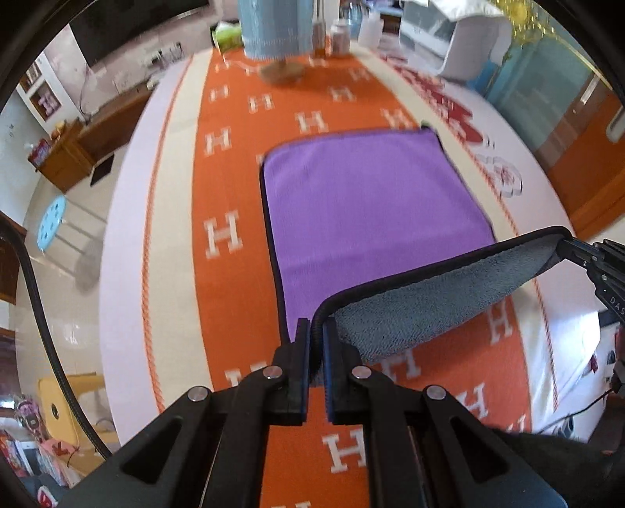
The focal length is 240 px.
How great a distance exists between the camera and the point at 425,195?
27.8 cm

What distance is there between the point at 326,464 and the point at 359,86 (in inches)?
23.44

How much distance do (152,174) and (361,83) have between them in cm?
42.7

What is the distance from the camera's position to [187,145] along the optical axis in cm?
32.4

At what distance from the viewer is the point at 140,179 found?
0.305 metres

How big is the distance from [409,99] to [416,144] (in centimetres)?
16.3

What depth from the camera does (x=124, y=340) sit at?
0.732 feet

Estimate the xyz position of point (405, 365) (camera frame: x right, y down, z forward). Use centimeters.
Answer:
(9.6, 10.3, 21.6)

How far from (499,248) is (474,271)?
1.58 inches

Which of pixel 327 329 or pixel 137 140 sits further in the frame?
pixel 137 140

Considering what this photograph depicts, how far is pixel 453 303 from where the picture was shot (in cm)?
12.8

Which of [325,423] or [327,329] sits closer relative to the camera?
[327,329]

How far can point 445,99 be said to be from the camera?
0.380 meters

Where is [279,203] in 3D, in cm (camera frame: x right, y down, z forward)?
(-3.7, -7.2, 27.4)

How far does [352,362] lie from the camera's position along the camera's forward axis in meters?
0.080

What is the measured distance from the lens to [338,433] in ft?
0.640

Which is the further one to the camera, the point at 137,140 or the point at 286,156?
the point at 137,140

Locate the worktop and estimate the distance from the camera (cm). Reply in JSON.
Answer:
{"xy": [129, 219], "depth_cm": 28.0}
